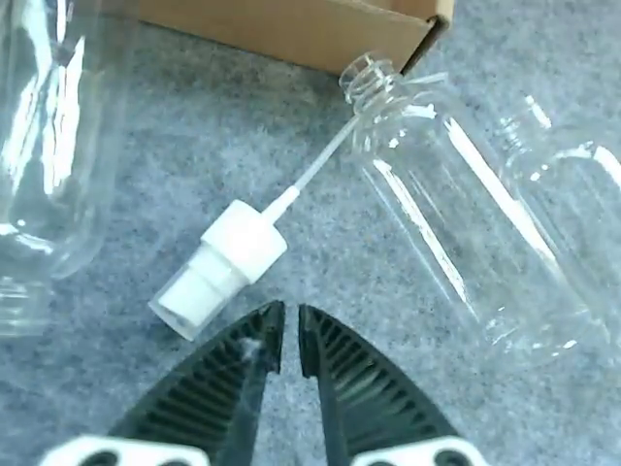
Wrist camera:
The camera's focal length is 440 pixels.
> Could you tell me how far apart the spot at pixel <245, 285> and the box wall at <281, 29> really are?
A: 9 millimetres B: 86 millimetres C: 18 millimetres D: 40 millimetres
B
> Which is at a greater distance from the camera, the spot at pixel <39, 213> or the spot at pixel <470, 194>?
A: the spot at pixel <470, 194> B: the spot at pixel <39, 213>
A
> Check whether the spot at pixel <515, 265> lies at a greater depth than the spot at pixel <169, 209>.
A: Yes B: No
A
